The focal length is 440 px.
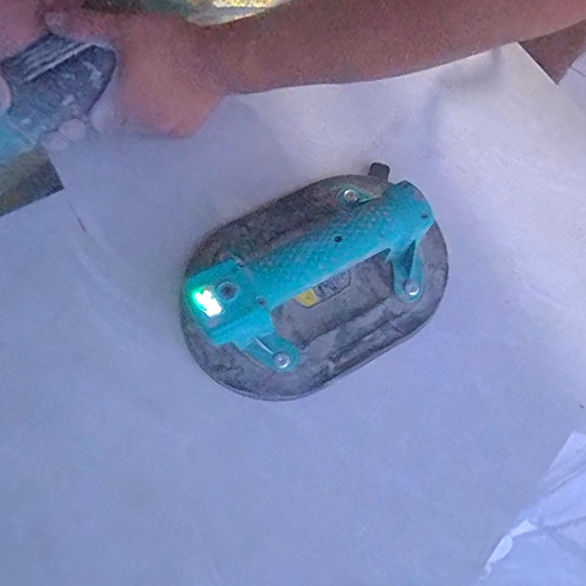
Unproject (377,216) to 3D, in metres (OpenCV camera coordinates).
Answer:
(0.063, -0.057, 0.322)

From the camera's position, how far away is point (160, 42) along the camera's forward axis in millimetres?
342

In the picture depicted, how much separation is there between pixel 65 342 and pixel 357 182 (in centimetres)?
30.1

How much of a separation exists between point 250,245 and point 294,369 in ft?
0.368

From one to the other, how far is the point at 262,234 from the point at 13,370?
9.46 inches

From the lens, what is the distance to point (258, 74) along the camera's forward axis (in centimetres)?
32.0

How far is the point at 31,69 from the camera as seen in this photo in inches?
13.88

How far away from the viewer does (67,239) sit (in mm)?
414

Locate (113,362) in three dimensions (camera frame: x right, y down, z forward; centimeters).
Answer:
(-16.4, 6.3, 41.6)

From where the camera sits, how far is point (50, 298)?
1.336 ft

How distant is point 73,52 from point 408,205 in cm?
29.1

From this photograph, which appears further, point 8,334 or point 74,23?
point 8,334

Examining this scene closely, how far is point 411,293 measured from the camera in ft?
1.201

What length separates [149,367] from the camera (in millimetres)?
421

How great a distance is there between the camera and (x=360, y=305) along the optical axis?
1.222ft

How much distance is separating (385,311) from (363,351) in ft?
0.123

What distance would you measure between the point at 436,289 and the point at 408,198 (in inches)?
3.58

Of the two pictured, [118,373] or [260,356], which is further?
[118,373]

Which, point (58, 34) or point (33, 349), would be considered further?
point (33, 349)

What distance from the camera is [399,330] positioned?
14.35 inches

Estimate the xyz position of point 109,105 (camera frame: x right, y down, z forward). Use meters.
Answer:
(-0.154, -0.158, 0.375)
